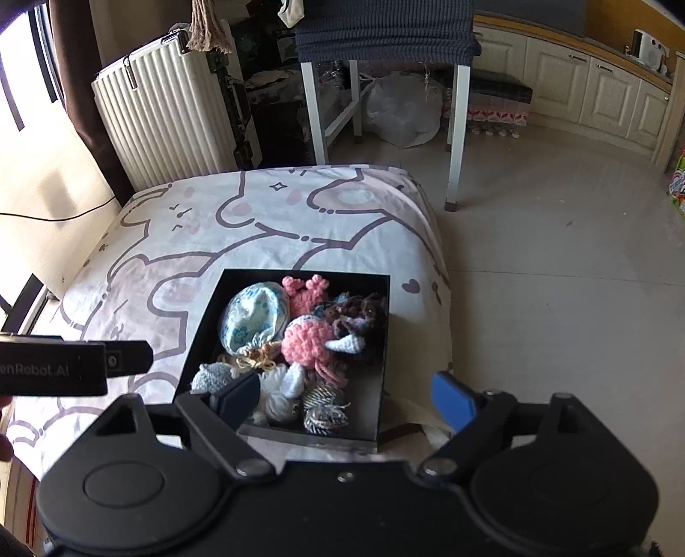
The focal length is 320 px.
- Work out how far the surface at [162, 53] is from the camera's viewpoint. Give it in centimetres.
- 43.3 centimetres.
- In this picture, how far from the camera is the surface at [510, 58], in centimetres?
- 95.8 centimetres.
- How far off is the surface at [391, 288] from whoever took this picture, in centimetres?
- 41.7 centimetres.
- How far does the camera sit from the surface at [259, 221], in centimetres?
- 53.0 centimetres.
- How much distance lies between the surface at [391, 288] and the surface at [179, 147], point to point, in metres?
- 0.624 metres.
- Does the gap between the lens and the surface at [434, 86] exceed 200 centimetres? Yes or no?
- No.
